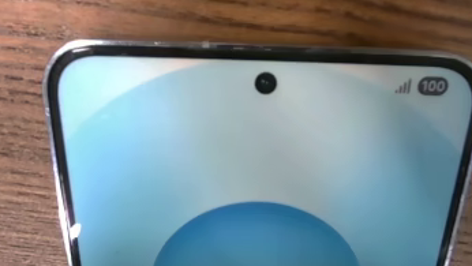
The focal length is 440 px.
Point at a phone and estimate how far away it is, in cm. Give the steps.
Pixel: (262, 163)
Endpoints: (63, 231), (454, 231)
Span in the image = 454 - 63 = 391 px
Actual span ≈ 6.9 cm
Depth = focal length × actual span / span in the image = 440 × 6.9 / 391 = 7.8 cm
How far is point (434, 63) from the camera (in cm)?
6.8
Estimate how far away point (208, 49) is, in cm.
6.8
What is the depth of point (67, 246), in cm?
7.9
